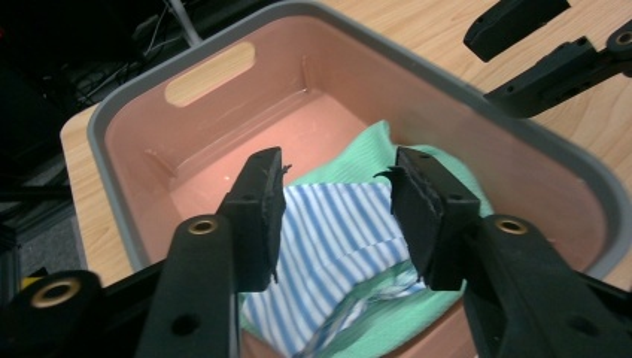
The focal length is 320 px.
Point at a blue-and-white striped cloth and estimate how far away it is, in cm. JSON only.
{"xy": [343, 242], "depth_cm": 21.0}
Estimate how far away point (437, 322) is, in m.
0.20
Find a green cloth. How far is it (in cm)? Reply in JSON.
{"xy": [395, 318], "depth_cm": 19.1}
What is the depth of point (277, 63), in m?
0.29
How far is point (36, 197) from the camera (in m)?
1.06
